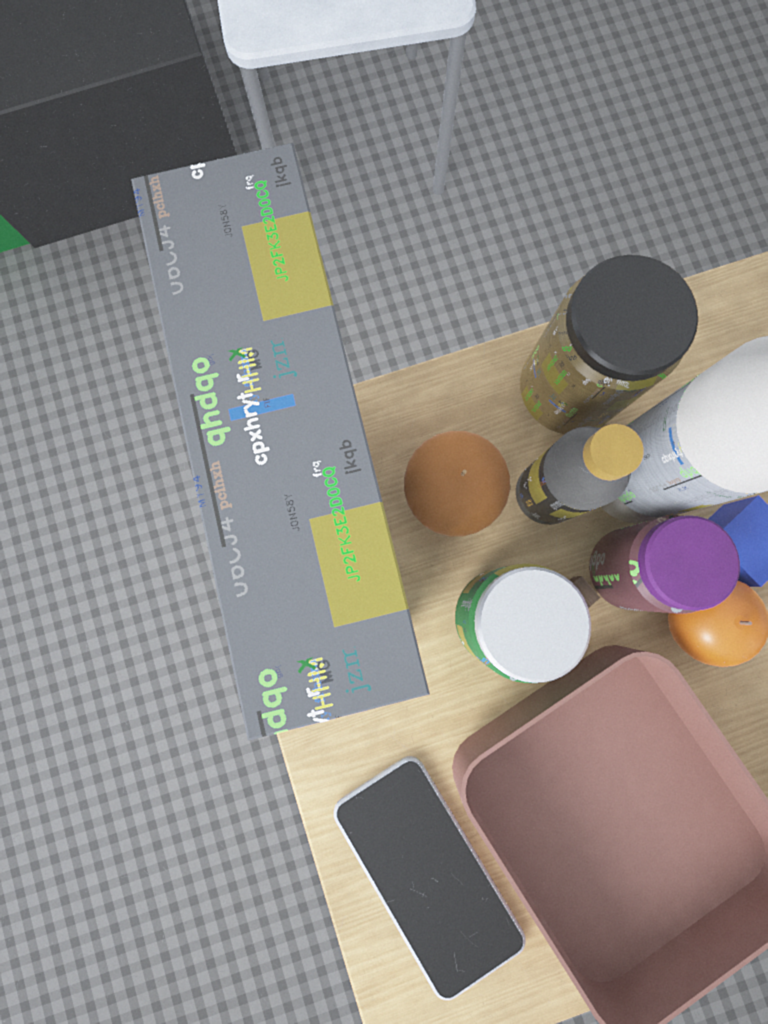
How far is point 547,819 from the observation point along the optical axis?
1.483 feet

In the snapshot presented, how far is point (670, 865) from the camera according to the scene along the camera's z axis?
44.8 cm

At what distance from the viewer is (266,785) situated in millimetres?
1314

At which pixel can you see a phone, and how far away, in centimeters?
(429,877), 44.2 centimeters

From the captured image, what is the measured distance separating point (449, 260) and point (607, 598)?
47.93 inches

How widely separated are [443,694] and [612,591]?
148 mm

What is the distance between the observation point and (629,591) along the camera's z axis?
1.341ft

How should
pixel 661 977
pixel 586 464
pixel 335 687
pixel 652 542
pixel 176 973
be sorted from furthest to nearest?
pixel 176 973 → pixel 661 977 → pixel 652 542 → pixel 586 464 → pixel 335 687

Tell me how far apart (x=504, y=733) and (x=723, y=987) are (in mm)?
1337

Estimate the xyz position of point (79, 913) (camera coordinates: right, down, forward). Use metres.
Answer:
(-0.644, 0.849, 1.281)

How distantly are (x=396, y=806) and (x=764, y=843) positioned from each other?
274mm

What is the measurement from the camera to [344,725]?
1.523 ft

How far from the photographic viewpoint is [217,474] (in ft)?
0.647

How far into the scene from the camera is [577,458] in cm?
36.3

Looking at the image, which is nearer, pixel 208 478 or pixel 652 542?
pixel 208 478

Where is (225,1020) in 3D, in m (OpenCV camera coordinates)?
(-0.328, 1.051, 1.254)

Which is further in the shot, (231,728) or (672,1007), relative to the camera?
(231,728)

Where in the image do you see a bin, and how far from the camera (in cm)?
[625, 833], 45.1 cm

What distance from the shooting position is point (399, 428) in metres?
0.495
